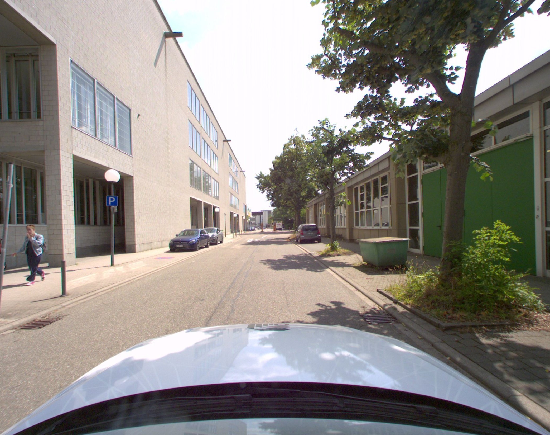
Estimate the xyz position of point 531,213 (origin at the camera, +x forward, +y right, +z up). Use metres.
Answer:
(6.70, 6.40, 0.10)

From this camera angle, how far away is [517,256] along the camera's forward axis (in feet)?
23.3

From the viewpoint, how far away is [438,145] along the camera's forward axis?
190 inches

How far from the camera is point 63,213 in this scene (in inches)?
397

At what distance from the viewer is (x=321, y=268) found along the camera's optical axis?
904 cm

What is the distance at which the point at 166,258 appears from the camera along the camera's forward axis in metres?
12.9

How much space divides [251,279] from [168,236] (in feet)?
51.8

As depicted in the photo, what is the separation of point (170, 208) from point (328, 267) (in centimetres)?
1661

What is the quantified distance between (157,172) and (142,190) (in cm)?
290

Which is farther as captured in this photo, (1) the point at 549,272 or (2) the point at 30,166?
(2) the point at 30,166

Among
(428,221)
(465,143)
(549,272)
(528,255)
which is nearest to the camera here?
(465,143)

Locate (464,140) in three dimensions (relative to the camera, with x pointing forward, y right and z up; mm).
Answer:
(4515, 3195, 1272)

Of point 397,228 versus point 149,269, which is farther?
point 397,228

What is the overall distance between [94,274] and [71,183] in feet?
15.3

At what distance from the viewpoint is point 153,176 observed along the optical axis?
730 inches

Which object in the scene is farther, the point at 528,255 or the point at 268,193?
the point at 268,193

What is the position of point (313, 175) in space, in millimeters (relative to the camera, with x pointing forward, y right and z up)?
(14865, 2127, 2382)

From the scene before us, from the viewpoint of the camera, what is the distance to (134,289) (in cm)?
658

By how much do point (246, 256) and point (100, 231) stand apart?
10494 millimetres

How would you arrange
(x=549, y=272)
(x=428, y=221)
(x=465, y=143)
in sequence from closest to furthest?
(x=465, y=143)
(x=549, y=272)
(x=428, y=221)

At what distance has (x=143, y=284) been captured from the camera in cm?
715

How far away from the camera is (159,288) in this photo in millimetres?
6502

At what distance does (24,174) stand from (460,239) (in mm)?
16821
